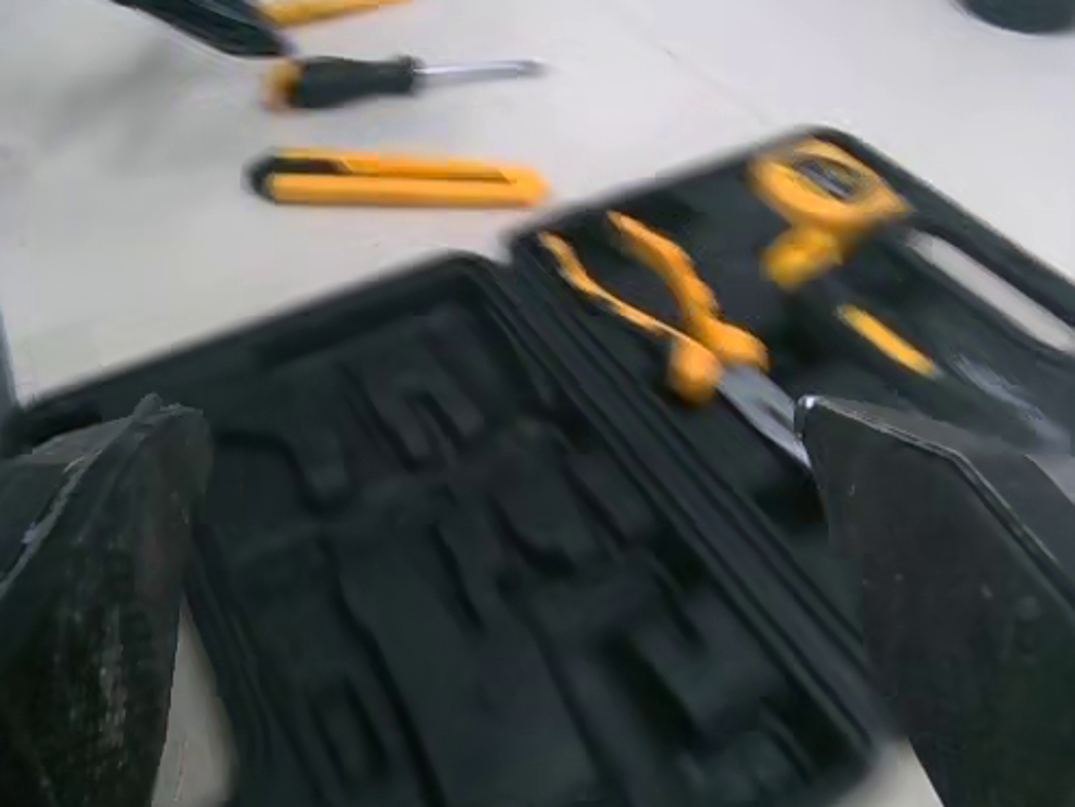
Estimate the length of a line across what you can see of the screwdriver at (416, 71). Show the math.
True span ≈ 14.6 cm
Edge pixels: (267, 88), (519, 60)
Apparent span = √((519 − 267)² + (88 − 60)²) = 254 px
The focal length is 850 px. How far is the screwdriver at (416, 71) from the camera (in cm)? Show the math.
Distance from the camera = focal length × true span / apparent span = 850 × 14.6 / 254 = 48.9 cm
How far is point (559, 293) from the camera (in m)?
0.330
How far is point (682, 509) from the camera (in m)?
0.266
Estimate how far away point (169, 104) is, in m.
0.473
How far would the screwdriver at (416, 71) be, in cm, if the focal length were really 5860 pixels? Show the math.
Distance from the camera = focal length × true span / apparent span = 5860 × 14.6 / 254 = 336.8 cm
